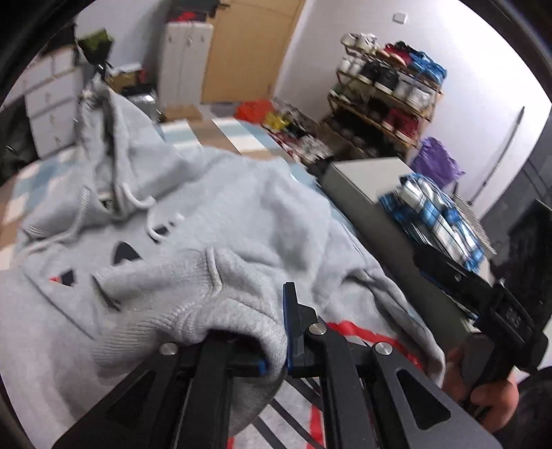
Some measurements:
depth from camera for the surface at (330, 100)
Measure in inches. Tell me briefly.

46.4 inches.

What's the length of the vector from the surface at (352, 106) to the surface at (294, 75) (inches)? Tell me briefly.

Straight line: 34.5 inches.

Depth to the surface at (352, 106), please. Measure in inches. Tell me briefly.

That's 42.1 inches.

